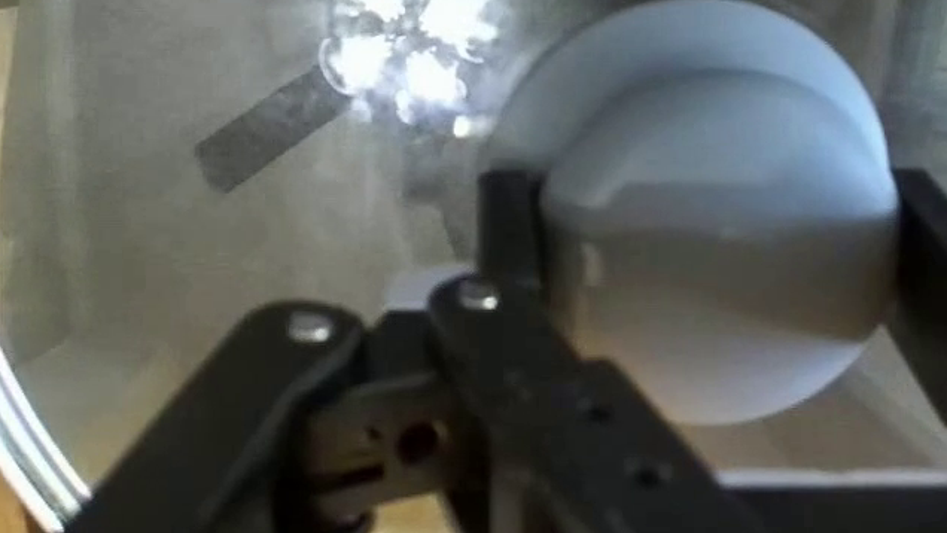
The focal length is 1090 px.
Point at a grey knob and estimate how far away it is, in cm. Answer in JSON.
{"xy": [713, 326], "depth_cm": 15.3}
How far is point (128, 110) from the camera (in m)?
0.212
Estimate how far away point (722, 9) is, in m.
0.169
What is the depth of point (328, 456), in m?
0.112
